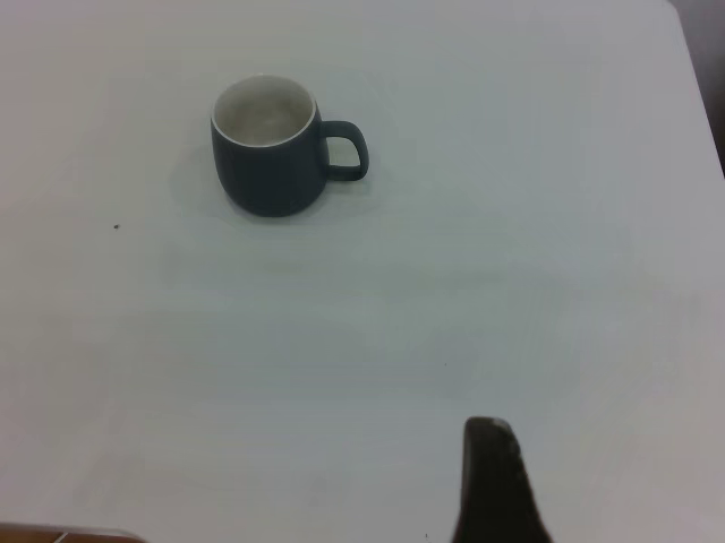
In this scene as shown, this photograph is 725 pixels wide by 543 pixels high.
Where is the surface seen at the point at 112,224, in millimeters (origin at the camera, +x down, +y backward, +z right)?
(-44, -570, -200)

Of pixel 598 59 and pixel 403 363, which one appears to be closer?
pixel 403 363

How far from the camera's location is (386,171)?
0.586 meters

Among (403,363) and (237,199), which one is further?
(237,199)

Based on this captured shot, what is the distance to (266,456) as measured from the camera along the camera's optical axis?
0.465 meters

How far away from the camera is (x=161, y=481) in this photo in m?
0.460

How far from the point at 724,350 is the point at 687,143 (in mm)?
193

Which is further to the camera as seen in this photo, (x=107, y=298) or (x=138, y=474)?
(x=107, y=298)

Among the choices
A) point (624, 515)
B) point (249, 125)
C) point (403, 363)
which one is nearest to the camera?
point (624, 515)

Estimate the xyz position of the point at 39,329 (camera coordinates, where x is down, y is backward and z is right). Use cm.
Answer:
(3.9, -52.2, -23.8)

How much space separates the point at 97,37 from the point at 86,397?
0.379m

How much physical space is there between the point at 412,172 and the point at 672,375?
25.4cm

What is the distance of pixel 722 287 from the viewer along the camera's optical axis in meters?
0.514

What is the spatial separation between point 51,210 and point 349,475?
334 mm

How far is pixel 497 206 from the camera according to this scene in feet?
1.843

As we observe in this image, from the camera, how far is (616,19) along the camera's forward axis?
668 millimetres

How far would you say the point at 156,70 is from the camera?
658 mm

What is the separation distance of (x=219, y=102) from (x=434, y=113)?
0.196 meters

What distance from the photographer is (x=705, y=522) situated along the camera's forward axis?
43.0cm

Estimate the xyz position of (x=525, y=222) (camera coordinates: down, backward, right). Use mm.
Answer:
(-44, -553, 135)

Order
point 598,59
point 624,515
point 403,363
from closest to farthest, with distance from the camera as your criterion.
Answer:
point 624,515 < point 403,363 < point 598,59

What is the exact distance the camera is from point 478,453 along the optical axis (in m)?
0.108

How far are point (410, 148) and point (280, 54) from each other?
0.170 m
